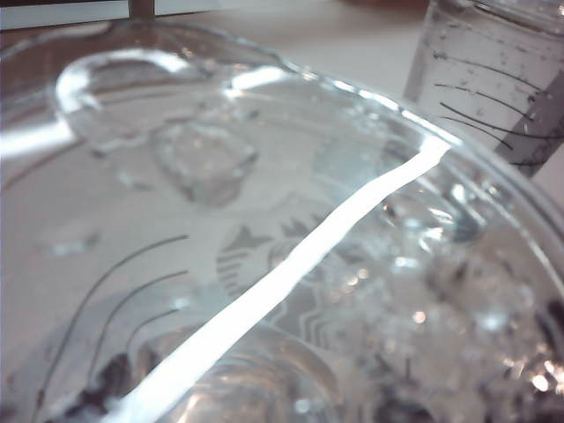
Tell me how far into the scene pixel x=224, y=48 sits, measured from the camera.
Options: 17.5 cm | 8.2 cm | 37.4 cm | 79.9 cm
37.4 cm
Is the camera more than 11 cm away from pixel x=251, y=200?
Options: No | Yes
Yes
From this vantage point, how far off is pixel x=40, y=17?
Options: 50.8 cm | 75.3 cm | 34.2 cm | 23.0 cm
34.2 cm
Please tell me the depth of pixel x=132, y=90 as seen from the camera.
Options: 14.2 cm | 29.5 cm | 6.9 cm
29.5 cm
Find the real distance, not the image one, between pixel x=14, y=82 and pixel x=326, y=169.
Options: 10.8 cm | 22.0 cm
22.0 cm
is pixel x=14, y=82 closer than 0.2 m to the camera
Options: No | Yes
No
